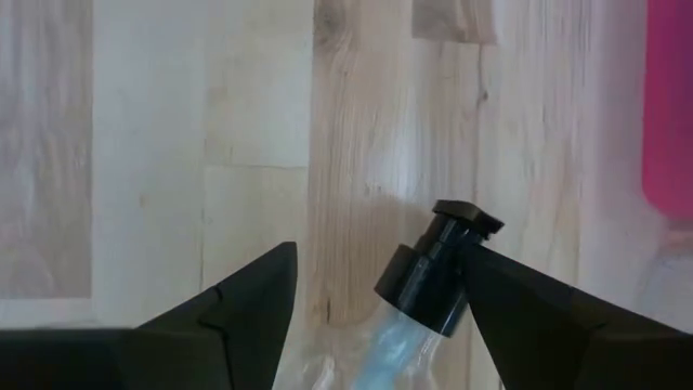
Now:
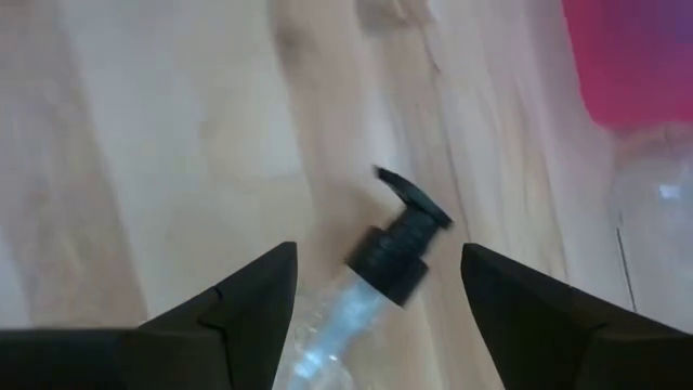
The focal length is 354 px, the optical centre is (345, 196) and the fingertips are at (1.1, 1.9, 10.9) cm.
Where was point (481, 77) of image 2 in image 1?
[532, 119]
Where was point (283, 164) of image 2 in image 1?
[290, 157]
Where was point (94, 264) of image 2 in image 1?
[51, 213]
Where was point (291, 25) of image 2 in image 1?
[336, 5]
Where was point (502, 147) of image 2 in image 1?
[536, 202]
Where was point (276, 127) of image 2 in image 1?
[291, 114]
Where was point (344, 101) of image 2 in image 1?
[374, 104]
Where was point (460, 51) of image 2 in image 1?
[517, 84]
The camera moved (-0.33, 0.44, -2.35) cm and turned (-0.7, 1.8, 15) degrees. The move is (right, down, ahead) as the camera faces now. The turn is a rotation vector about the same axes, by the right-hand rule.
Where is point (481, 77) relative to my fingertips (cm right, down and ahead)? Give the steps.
Match in image 1: (532, 119)
Lens distortion: small
With the camera's turn undone = (532, 119) rotated by (0.7, -1.8, -15) degrees = (492, 72)
Shift in x = 492 − 481 = 11 px
Pixels from centre = 492 − 345 = 147 px
Depth = (focal length × move right − pixels from centre × move ahead) ÷ shift = (354 × (-0.33) − 147 × (-2.35)) ÷ 11 = (-116.82 − (-345.45)) ÷ 11 = 228.63 ÷ 11 = 20.8 cm
Right of the camera = (x − centre x) × depth ÷ focal length = (481 − 345) × 20.8 ÷ 354 = 8.0 cm
Down from the camera = (y − centre y) × depth ÷ focal length = (77 − 196) × 20.8 ÷ 354 = -7.0 cm
Offset = (right, down, depth) − fingertips = (8.0, -7.0, 20.8) − (1.1, 1.9, 10.9) = (6.9, -8.9, 9.9) cm
Would closing now pinch that exact spot? no
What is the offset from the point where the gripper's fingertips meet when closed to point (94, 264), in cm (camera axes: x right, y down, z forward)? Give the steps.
Match in image 1: (51, 213)
Lens distortion: small
With the camera's turn undone = (51, 213) rotated by (0.7, -1.8, -15) degrees = (47, 288)
Shift in x = 47 − 94 = -47 px
Pixels from centre = 47 − 345 = -298 px
Depth = (focal length × move right − pixels from centre × move ahead) ÷ shift = (354 × (-0.33) − (-298) × (-2.35)) ÷ (-47) = (-116.82 − 700.3) ÷ (-47) = -817.12 ÷ (-47) = 17.4 cm
Right of the camera ≈ -12.5 cm
Down from the camera ≈ 3.4 cm
Offset = (right, down, depth) − fingertips = (-12.5, 3.4, 17.4) − (1.1, 1.9, 10.9) = (-13.6, 1.5, 6.5) cm
Would closing now pinch that exact spot? no
